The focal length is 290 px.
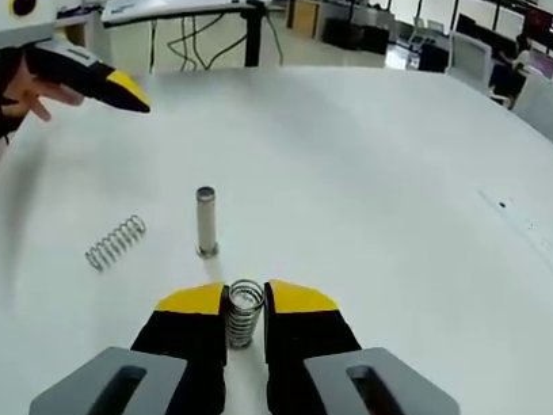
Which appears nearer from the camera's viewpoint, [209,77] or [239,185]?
[239,185]

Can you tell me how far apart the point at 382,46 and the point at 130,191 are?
527.0cm

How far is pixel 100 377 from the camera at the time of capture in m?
0.049

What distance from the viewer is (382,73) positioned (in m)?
0.645

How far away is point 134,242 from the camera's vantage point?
200mm

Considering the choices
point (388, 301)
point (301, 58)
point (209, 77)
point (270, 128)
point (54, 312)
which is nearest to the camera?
point (54, 312)

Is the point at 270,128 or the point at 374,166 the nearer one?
the point at 374,166

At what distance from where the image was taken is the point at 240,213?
240 mm

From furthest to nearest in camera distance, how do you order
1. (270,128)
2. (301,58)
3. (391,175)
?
(301,58), (270,128), (391,175)

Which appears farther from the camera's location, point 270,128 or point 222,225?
point 270,128

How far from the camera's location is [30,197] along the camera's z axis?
0.205 m

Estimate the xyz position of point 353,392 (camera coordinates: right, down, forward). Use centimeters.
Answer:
(1.8, 4.1, 5.2)

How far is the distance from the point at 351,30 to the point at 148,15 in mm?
4805

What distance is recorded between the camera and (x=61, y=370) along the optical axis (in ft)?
0.380

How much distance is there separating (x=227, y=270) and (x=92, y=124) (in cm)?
27.9

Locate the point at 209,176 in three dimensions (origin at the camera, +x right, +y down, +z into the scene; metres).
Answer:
(-0.064, -0.029, 0.269)

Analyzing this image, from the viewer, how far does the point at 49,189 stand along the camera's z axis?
0.714 feet

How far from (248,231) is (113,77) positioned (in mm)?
169

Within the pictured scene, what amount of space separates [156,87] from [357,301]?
1.411 ft

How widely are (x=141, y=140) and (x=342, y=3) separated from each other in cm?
501.2

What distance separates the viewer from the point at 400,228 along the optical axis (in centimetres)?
25.1

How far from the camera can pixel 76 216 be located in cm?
20.4

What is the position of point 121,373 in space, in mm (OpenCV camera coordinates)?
(-34, 42, 53)
